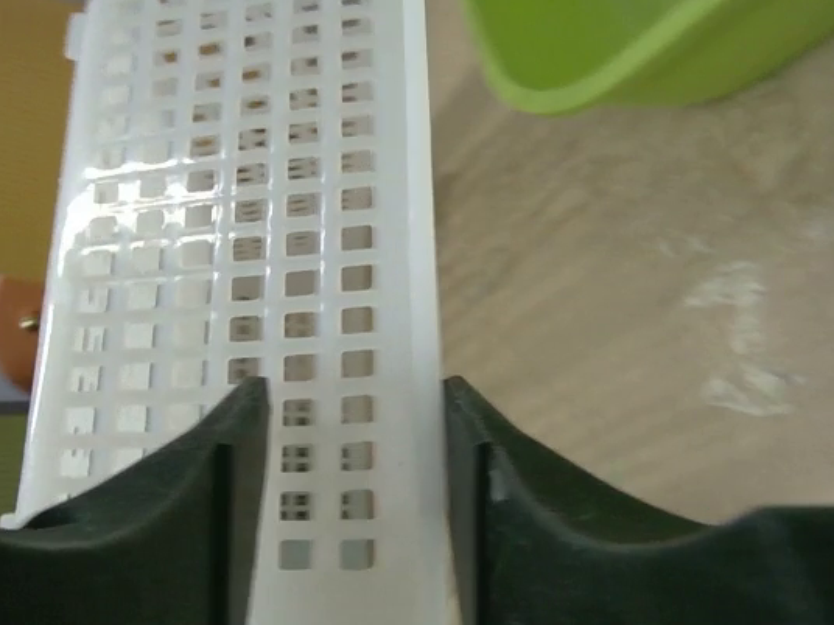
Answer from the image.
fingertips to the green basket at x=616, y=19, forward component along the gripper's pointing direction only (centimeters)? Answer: 21.0 centimetres.
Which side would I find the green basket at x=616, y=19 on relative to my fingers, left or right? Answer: Right.
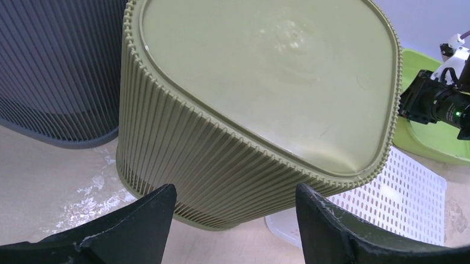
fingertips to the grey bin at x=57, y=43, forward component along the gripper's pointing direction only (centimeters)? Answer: 11.5 centimetres.
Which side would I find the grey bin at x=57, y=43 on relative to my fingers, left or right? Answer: Left.
